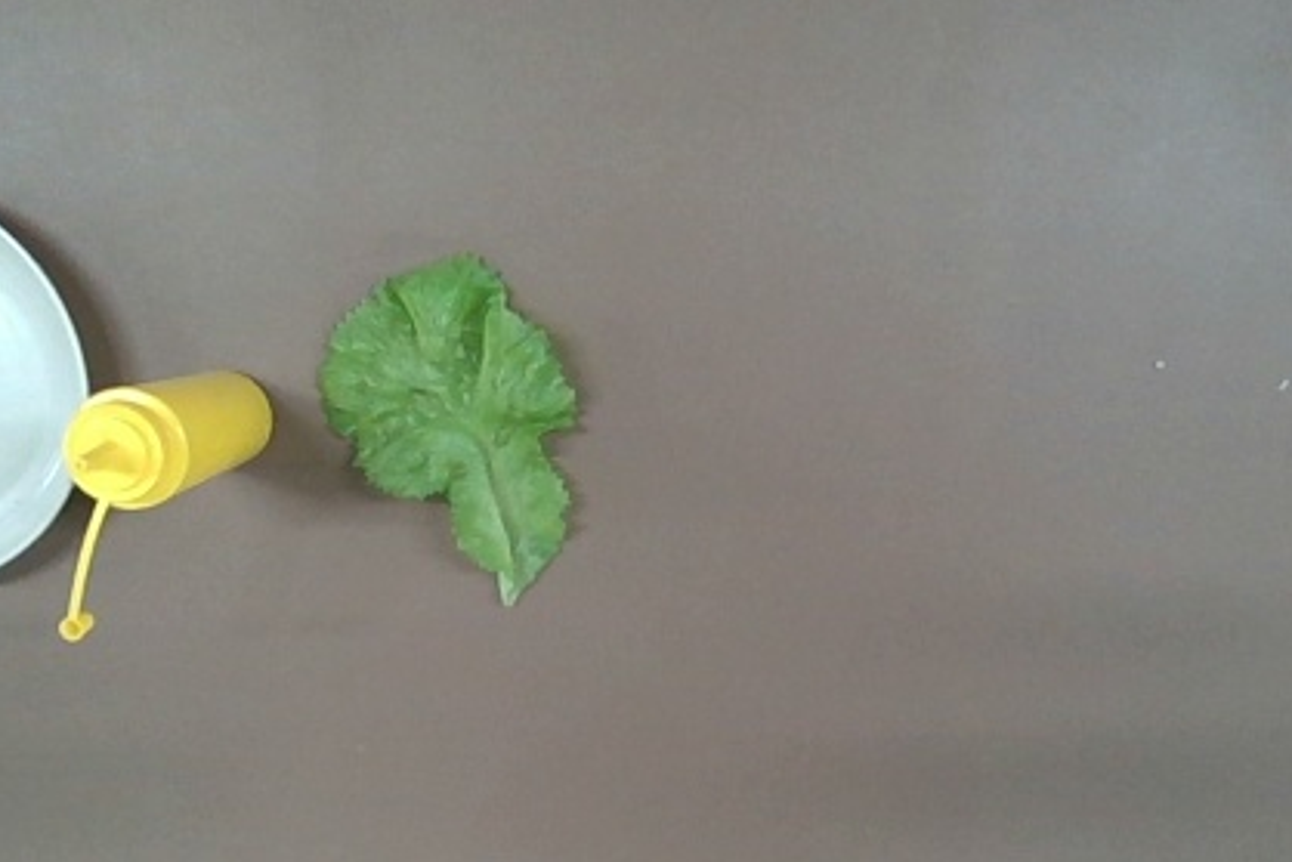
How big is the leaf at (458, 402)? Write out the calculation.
Physical size ~ 14.3 cm
Edges: (360, 304), (567, 511)
Size in pixels = sqrt((567 - 360)**2 + (511 - 304)**2) = 293 px
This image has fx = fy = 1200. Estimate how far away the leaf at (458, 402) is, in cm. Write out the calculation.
Depth = focal length * physical size / size in pixels = 1200 * 14.3 / 293 = 58.6 cm
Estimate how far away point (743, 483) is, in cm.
60.9
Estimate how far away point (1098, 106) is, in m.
0.57
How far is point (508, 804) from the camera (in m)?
0.65
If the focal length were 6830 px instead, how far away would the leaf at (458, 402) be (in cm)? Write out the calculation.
Depth = focal length * physical size / size in pixels = 6830 * 14.3 / 293 = 333.3 cm
